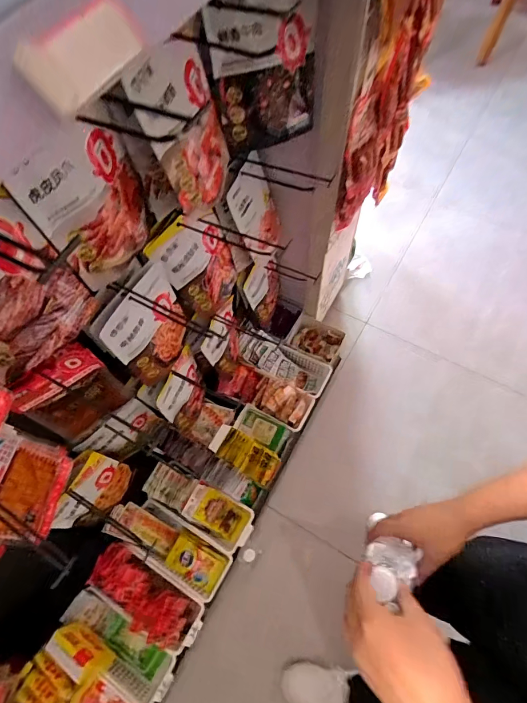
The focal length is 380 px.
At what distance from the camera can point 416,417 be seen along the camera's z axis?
1435 mm

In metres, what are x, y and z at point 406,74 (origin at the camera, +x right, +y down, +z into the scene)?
(0.309, -0.601, 0.833)

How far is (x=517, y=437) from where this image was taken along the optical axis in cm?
135.7

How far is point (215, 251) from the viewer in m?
0.833

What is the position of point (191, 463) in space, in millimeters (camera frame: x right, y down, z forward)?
(-208, 323, 1074)

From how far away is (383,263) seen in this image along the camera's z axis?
1.663 metres

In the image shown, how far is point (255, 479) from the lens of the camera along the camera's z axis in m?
1.035

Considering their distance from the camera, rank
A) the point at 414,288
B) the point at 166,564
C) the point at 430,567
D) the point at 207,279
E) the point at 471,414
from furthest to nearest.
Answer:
the point at 414,288
the point at 471,414
the point at 166,564
the point at 207,279
the point at 430,567

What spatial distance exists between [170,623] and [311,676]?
407 millimetres

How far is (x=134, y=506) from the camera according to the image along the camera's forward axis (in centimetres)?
101.5

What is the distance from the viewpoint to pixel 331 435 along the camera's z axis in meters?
1.410

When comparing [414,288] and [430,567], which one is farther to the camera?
[414,288]

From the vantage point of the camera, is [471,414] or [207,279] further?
[471,414]

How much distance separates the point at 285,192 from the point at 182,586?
99.7 cm

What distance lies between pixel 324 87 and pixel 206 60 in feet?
0.868

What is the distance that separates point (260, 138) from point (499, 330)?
73.95 inches

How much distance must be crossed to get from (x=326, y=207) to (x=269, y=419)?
2.003 ft

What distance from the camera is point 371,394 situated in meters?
1.441

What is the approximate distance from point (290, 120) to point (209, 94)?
16.7 cm

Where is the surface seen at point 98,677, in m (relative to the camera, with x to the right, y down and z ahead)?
(-0.401, 0.792, 0.891)

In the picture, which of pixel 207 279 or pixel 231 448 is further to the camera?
pixel 231 448

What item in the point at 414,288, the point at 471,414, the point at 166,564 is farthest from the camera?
the point at 414,288

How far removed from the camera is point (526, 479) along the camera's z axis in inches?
16.96
